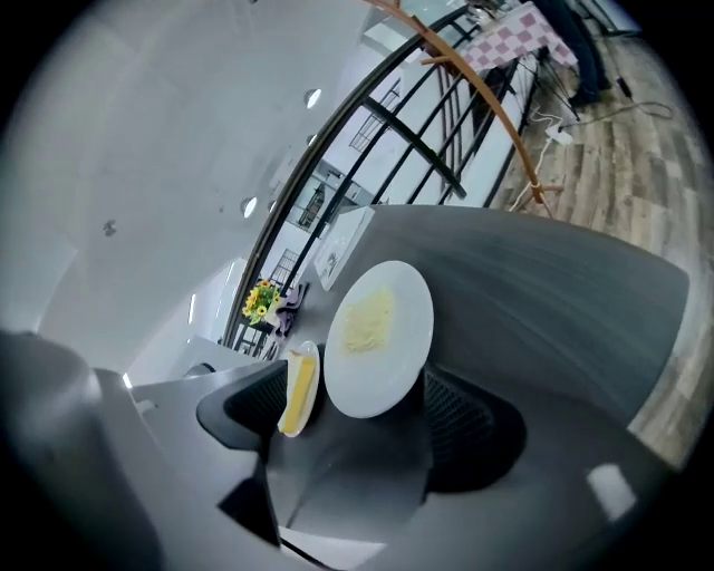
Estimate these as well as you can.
Point (x=235, y=284) is at a depth of 469.8 centimetres.
The straight-line distance between point (x=235, y=284) and point (x=273, y=355) is 537.2 centimetres.
The distance of point (x=403, y=358) from point (x=305, y=369) is about 15.1 centimetres.
Compared with point (x=465, y=310), point (x=309, y=205) is farther from the lens by 609.8 centimetres.
Straight-line distance, point (x=407, y=428) to point (x=465, y=310): 8.8 centimetres.
